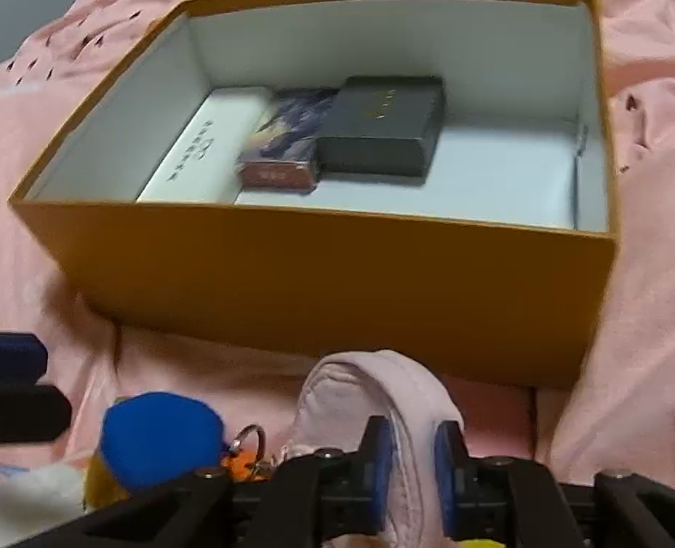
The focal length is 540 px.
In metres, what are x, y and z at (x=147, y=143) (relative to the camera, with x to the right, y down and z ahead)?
(-0.138, -0.094, 0.368)

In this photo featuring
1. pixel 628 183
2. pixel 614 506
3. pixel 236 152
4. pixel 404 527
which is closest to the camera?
pixel 614 506

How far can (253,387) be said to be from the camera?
11.38 inches

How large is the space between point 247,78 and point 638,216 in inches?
12.27

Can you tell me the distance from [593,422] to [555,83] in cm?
24.5

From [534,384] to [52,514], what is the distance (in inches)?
9.60

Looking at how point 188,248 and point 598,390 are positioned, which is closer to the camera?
point 598,390

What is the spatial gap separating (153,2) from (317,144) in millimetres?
345

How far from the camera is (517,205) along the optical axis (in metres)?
0.33

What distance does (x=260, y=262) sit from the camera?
0.761 ft

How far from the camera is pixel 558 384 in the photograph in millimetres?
249

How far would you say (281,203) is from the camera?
371 millimetres

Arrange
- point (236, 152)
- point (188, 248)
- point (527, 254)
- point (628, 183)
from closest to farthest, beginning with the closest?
point (527, 254) < point (188, 248) < point (628, 183) < point (236, 152)

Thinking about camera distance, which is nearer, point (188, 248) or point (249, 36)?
point (188, 248)

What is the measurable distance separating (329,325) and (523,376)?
0.321ft

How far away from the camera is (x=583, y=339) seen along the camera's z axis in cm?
21.3

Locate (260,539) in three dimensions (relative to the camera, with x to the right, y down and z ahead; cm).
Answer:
(-1.1, 3.6, 6.8)

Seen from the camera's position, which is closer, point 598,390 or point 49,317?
point 598,390

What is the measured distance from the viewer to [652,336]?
0.20 meters

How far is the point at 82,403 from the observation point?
291 mm

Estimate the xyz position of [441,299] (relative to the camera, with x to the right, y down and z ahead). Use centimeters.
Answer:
(4.2, 1.0, 21.7)

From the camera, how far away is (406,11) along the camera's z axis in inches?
13.07

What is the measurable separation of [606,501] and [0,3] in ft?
5.23
